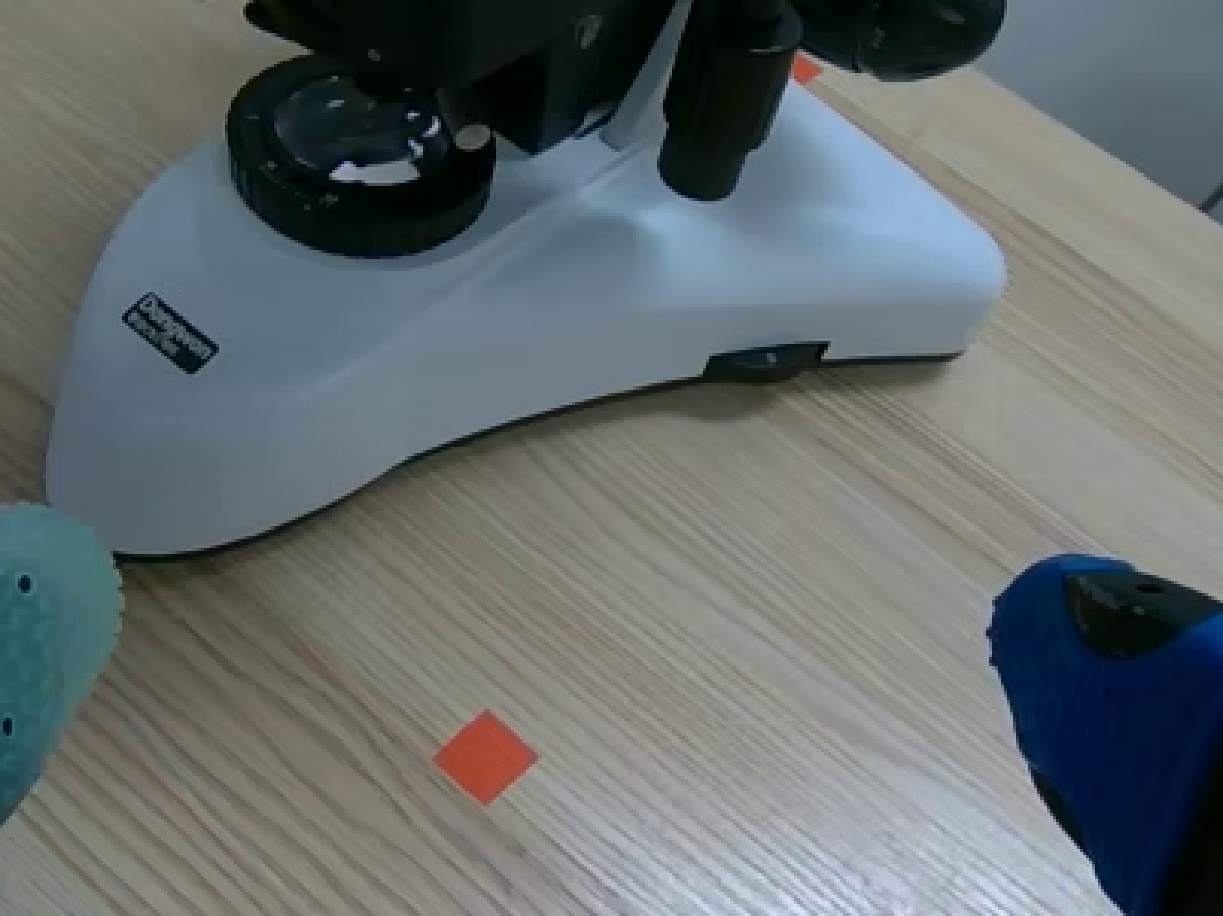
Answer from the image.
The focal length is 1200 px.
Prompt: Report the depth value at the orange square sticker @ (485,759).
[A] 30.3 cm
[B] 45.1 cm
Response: [A] 30.3 cm

